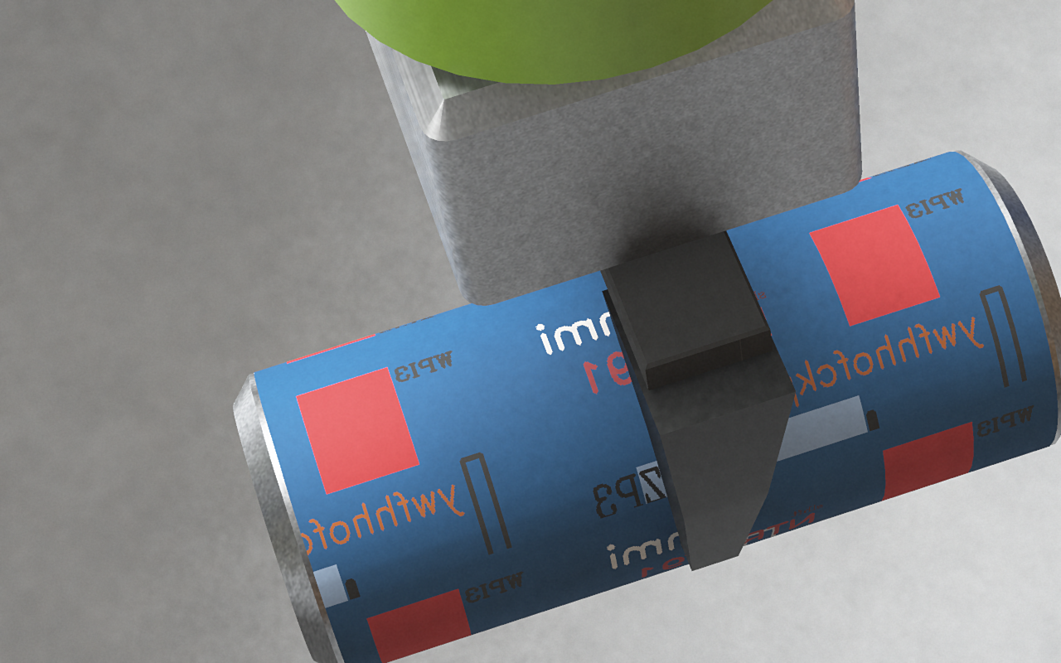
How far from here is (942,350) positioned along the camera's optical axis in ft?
1.471

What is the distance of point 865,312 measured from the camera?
448 millimetres

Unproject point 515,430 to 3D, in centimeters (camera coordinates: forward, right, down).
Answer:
(44.4, -0.2, 1.6)

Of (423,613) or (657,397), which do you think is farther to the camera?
(423,613)

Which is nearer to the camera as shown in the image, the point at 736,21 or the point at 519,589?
the point at 736,21

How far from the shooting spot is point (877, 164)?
1849mm

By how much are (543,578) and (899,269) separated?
0.076 m

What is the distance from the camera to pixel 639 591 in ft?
5.453

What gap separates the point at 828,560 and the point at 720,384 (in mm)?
1305

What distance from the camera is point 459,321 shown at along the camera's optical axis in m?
0.459

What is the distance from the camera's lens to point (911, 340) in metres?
0.448

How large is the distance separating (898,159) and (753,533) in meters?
1.413

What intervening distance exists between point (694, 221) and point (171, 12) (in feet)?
5.234

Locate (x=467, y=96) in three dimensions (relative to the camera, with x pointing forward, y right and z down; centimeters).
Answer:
(35.4, -0.8, -3.0)

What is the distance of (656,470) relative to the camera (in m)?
0.446

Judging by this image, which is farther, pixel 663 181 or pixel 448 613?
pixel 448 613

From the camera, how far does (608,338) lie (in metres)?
0.449
